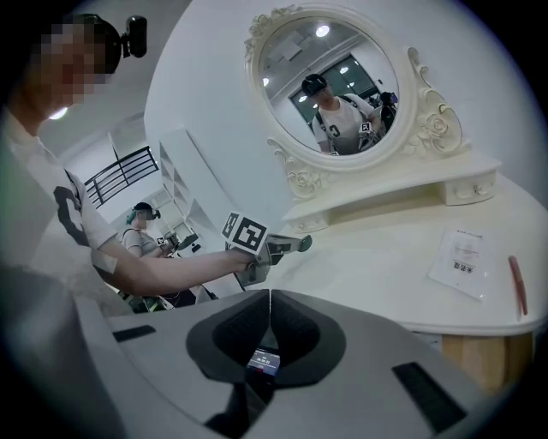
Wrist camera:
The point at [229, 113] is how far from the point at [214, 309]?
(a) 41.1 centimetres
(b) 87.9 centimetres
-> (b) 87.9 centimetres
The point at [381, 246] is how far from the point at [282, 279]?
(a) 27.5 centimetres
(b) 43.1 centimetres
-> (a) 27.5 centimetres
The point at [388, 202] is how far from the point at [204, 116]?
(a) 37.2 centimetres
(b) 54.5 centimetres
(c) 79.8 centimetres
(d) 117.0 centimetres
-> (d) 117.0 centimetres
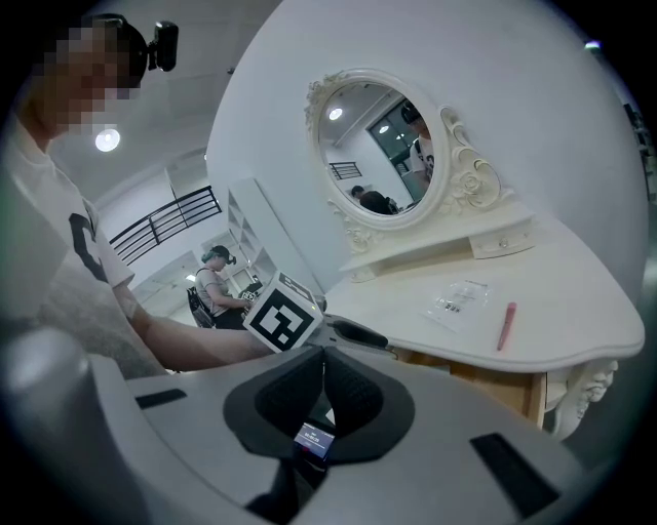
The point at [283, 130] is how far from the point at [351, 150]?
(a) 23.5 centimetres
(b) 51.3 centimetres
-> (b) 51.3 centimetres
The point at [340, 276] is how far from the point at [298, 268]?
(a) 74.6 centimetres
(b) 41.5 centimetres
-> (b) 41.5 centimetres
The point at [262, 350] is how far from the point at [278, 245]?
(a) 60.8 centimetres
(b) 118.6 centimetres
-> (b) 118.6 centimetres
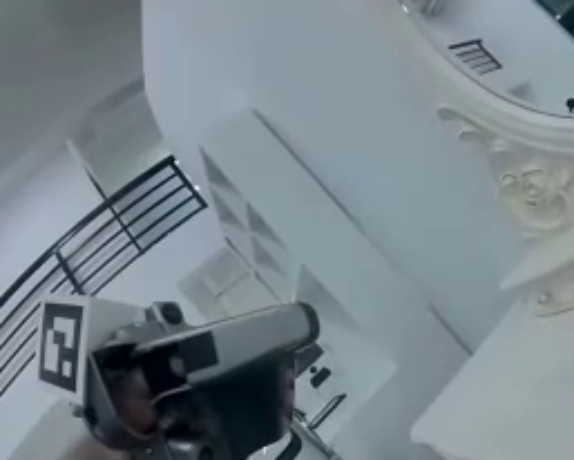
The point at [266, 52] is how far from the point at [282, 121]?
(a) 25.9 centimetres
(b) 53.3 centimetres
(c) 12.6 centimetres
(d) 109.7 centimetres
-> (a) 25.9 centimetres
The point at [273, 356] is how far from the point at [548, 378]?
(a) 7.6 centimetres
(b) 16.6 centimetres
(c) 79.9 centimetres
(d) 36.4 centimetres
-> (d) 36.4 centimetres
The point at [130, 170] is how far from the point at [324, 219]?
(a) 348.3 centimetres
(b) 159.7 centimetres
-> (a) 348.3 centimetres
